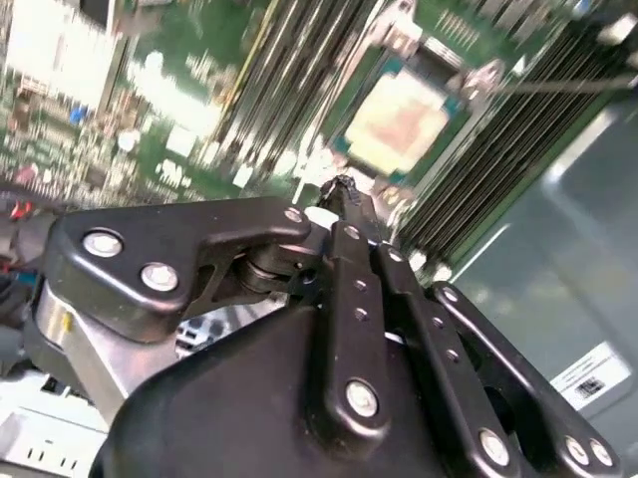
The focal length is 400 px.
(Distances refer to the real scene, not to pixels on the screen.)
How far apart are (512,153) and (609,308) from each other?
96mm

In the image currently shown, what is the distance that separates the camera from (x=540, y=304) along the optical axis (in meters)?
0.19

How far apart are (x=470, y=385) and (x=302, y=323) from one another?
0.04 metres

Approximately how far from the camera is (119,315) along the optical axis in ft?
0.22

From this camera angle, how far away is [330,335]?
75 mm

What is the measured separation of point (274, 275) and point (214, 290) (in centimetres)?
1.9

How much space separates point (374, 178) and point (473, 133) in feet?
0.19

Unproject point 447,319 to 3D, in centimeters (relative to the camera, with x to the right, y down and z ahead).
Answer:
(3.4, 2.2, 10.4)

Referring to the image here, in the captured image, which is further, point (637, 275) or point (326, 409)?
point (637, 275)

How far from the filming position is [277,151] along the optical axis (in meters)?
0.22

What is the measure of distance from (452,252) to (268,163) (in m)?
0.13

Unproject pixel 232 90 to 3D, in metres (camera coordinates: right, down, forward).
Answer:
(-0.044, -0.075, 0.203)

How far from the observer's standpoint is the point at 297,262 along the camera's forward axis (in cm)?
11.9

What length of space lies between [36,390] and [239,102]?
0.628 feet

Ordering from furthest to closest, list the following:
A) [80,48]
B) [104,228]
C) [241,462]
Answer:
[80,48]
[104,228]
[241,462]

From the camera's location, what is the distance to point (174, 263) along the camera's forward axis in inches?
3.04

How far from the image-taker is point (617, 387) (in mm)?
145

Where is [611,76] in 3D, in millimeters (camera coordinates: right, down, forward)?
(149, -81, 198)

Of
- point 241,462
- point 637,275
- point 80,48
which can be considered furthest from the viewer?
point 80,48

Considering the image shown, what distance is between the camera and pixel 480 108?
0.680ft

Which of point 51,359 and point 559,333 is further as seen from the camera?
point 559,333

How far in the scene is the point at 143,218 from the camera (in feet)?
0.27
